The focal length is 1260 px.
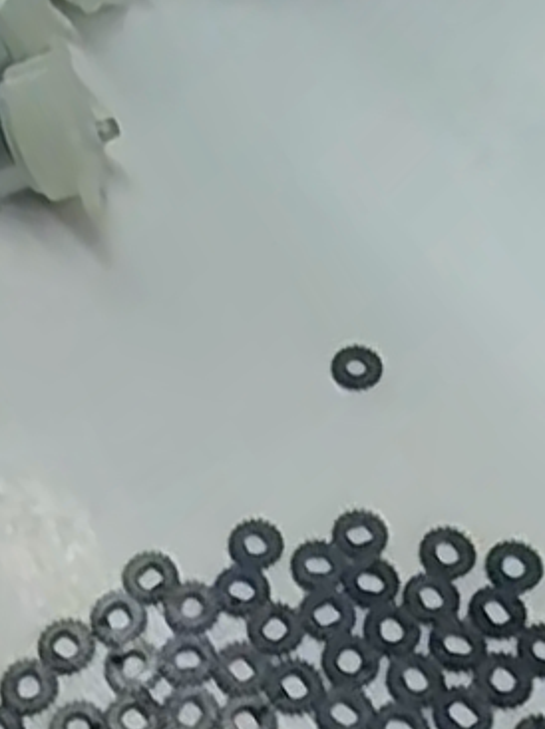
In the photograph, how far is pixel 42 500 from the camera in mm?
253

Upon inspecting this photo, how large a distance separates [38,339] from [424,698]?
0.11 m

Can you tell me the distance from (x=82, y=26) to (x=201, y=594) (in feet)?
0.50

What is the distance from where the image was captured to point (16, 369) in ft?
0.88

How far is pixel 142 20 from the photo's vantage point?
1.087 feet

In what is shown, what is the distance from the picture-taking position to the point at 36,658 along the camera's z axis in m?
0.23

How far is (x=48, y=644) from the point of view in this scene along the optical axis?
9.16 inches

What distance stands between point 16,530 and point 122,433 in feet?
0.10

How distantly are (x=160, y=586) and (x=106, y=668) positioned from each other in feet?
0.06

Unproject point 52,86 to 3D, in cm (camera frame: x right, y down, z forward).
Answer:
(-5.0, -6.3, 28.4)

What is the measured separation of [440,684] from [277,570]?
0.121 ft

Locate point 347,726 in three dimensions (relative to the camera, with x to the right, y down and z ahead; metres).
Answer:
(0.013, 0.065, 0.225)

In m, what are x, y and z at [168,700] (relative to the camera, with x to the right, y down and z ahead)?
(-0.019, 0.061, 0.227)

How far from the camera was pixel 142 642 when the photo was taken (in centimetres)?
23.4

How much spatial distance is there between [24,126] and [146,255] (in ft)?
0.13

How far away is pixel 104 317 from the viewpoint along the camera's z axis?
0.28 metres

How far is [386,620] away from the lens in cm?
23.8

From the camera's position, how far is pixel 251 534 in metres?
0.25
